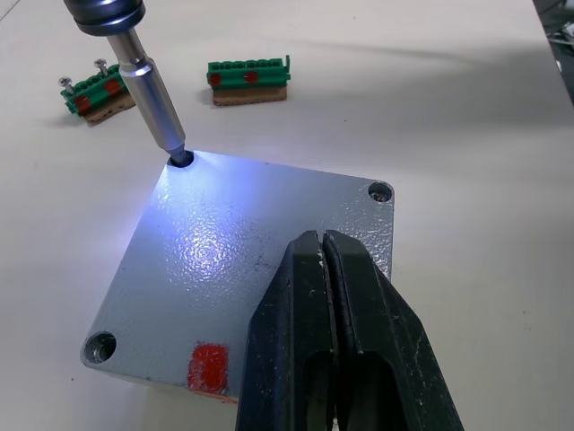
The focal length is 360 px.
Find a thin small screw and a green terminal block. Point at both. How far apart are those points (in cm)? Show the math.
Thin small screw: pixel (100, 63), depth: about 20.4 cm
Green terminal block: pixel (252, 81), depth: about 20.2 cm
Gap across the image: about 9.0 cm
Depth gap = 20.4 - 20.2 = 0.2 cm
Distance = sqrt(gap across the image^2 + depth gap^2) = sqrt(9.0^2 + 0.2^2) = 9.0 cm
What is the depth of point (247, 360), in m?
0.060
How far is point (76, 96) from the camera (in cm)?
19.2
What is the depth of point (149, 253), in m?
0.103
